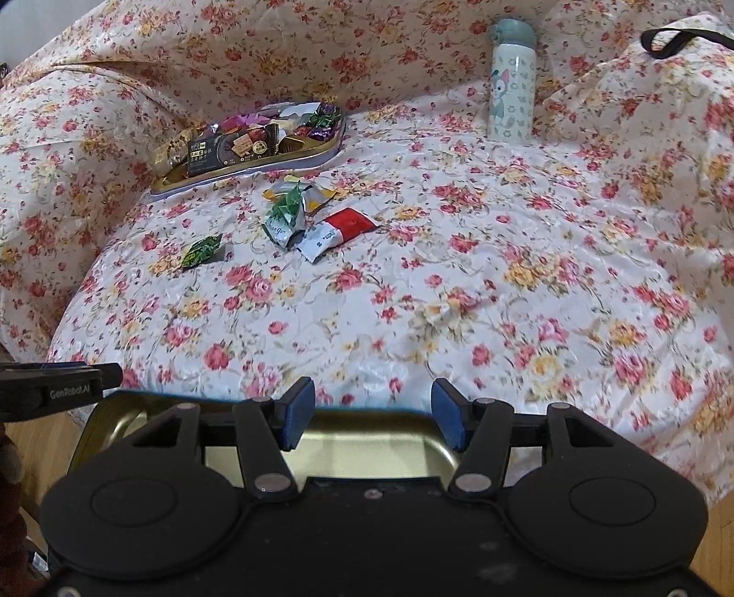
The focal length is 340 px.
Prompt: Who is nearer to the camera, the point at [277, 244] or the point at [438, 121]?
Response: Pretty sure it's the point at [277, 244].

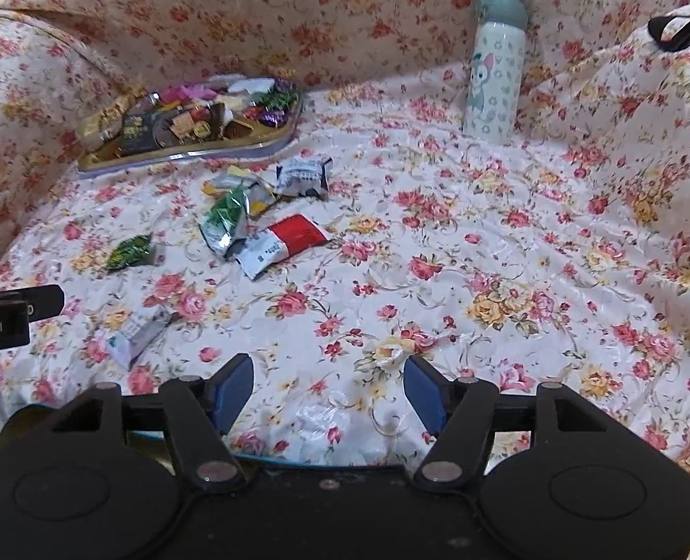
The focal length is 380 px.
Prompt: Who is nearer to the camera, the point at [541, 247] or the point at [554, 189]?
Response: Pretty sure it's the point at [541, 247].

